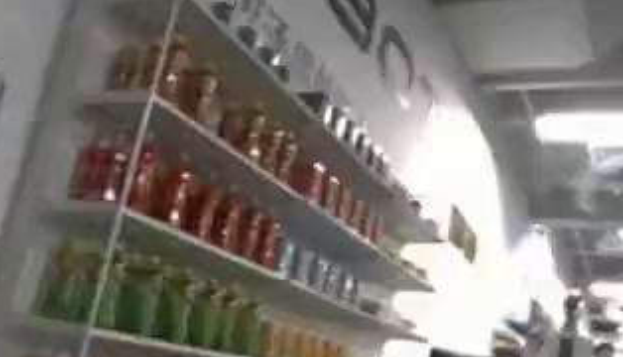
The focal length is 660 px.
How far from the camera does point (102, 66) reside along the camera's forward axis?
2.087m

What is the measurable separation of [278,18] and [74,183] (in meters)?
1.531

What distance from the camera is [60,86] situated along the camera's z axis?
202.4 cm

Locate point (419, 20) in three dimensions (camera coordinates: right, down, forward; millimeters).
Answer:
(801, -1173, 5027)

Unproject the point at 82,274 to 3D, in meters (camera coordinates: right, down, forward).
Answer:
(-0.678, 0.284, 1.898)

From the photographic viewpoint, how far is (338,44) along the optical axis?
3.818m

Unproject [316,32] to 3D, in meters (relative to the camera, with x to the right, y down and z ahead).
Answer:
(0.021, -0.778, 3.581)

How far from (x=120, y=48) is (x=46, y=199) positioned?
54.7 cm

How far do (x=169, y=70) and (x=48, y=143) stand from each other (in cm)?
43.5

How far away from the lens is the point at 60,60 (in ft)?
6.724

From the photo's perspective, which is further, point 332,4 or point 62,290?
point 332,4

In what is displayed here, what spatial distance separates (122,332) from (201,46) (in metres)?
0.980

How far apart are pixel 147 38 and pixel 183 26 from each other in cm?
12.3

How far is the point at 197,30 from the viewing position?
7.085 ft

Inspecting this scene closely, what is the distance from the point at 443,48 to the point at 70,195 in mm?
4231

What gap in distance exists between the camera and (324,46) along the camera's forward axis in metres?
3.661

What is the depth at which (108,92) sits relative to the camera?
197.6 centimetres

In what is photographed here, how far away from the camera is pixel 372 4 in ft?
13.867

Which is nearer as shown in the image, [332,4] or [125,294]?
[125,294]

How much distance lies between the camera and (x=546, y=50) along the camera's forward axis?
5809mm
